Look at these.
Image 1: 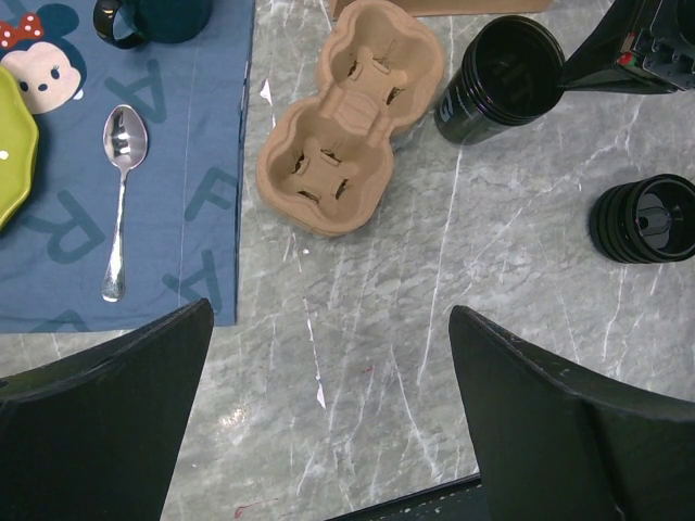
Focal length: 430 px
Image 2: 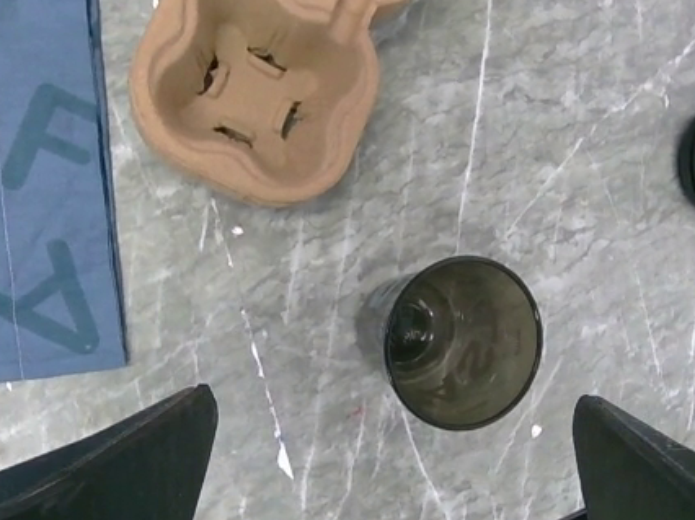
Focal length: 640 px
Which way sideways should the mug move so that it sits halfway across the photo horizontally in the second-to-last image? right
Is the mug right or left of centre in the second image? right
